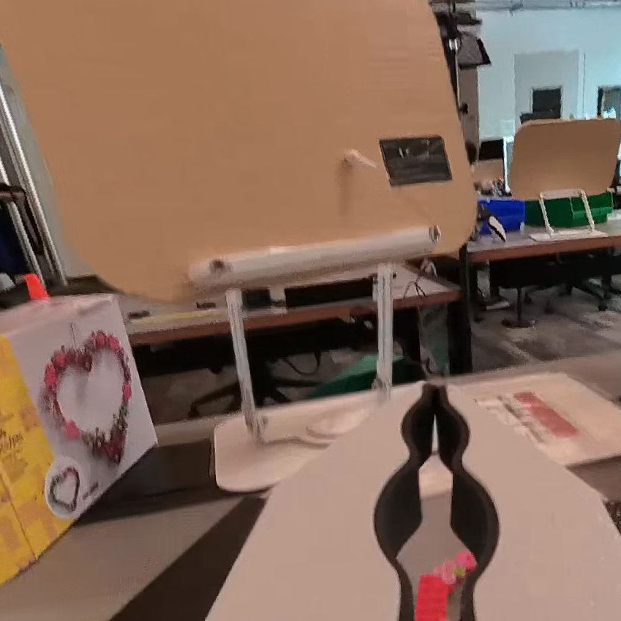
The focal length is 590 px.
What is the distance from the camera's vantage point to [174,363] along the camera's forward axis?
186.7 centimetres

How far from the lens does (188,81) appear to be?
0.484m

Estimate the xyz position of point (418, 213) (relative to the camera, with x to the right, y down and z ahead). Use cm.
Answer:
(10.2, -8.1, 54.5)

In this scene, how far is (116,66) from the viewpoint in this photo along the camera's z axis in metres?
0.466

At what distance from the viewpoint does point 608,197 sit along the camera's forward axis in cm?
216.7

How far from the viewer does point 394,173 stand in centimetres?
54.2

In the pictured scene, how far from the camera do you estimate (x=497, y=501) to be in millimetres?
87

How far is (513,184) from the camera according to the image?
1.928 m

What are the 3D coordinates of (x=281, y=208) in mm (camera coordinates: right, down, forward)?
(-14, -71, 493)

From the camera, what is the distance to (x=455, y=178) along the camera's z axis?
570 millimetres

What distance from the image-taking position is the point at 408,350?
82.42 inches
